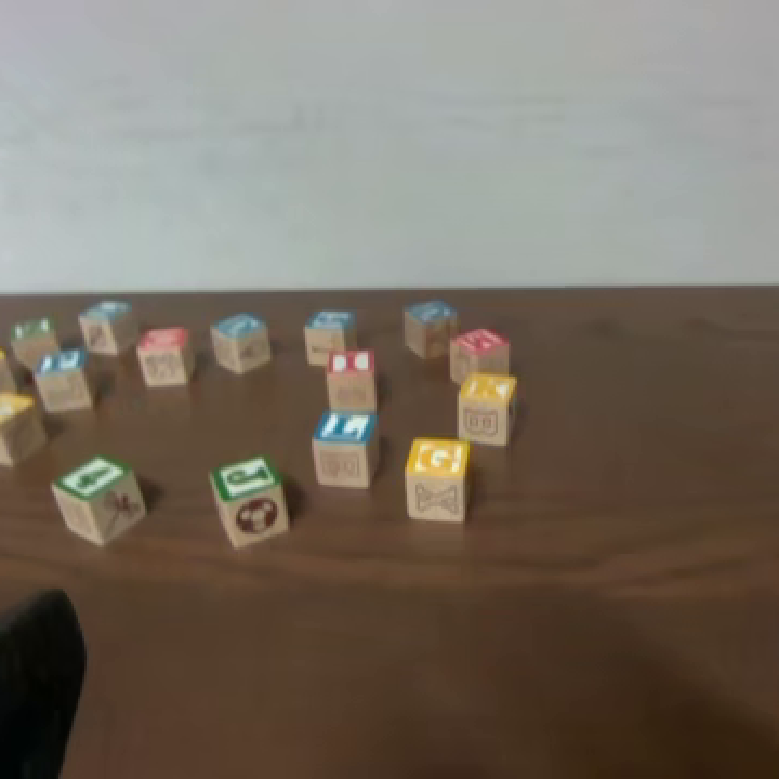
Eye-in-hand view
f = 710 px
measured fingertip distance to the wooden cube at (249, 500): 26cm.
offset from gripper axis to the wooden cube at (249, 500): 8cm to the left and 12cm down.
